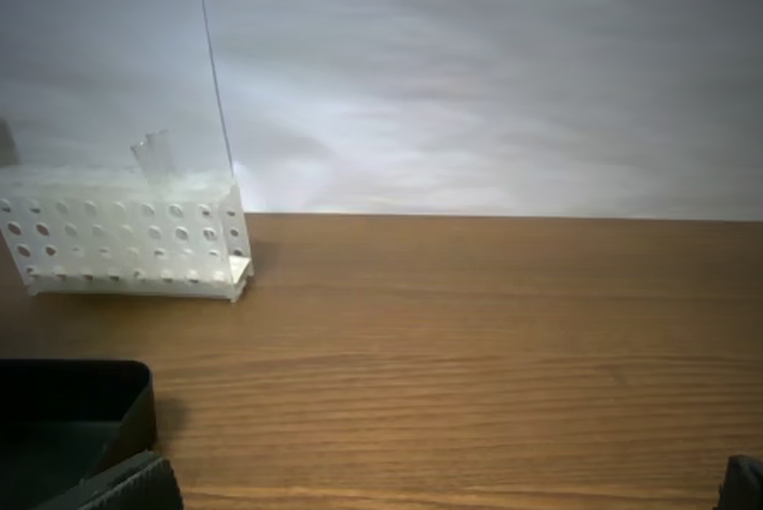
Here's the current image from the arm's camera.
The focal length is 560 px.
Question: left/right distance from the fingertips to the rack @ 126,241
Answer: left: 10.3 inches

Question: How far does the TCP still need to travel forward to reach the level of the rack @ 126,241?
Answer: ~13.5 inches

